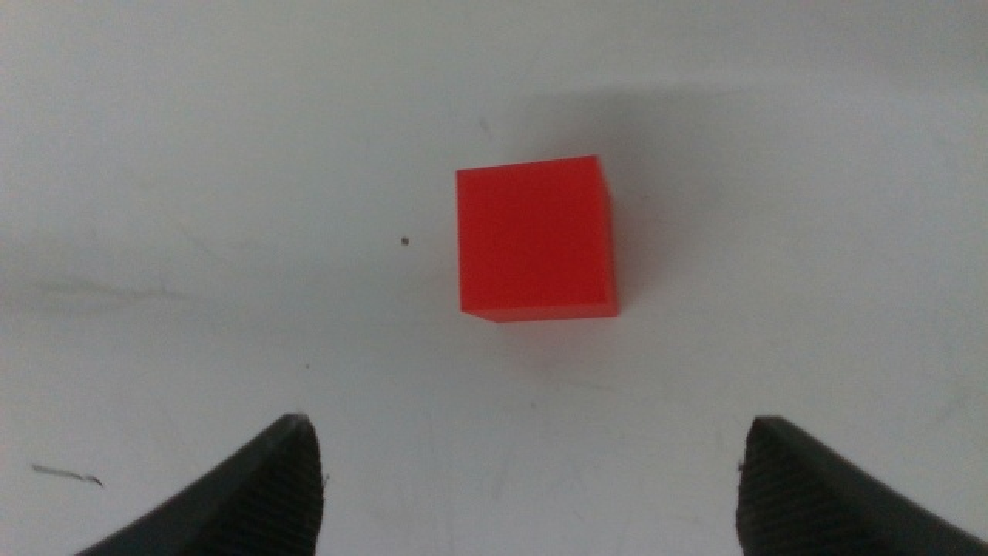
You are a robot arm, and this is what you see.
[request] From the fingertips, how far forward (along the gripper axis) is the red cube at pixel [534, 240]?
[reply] I'd say 11.5 centimeters.
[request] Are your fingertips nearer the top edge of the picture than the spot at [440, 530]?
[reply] Yes.
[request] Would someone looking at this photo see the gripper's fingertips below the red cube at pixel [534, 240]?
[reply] Yes.
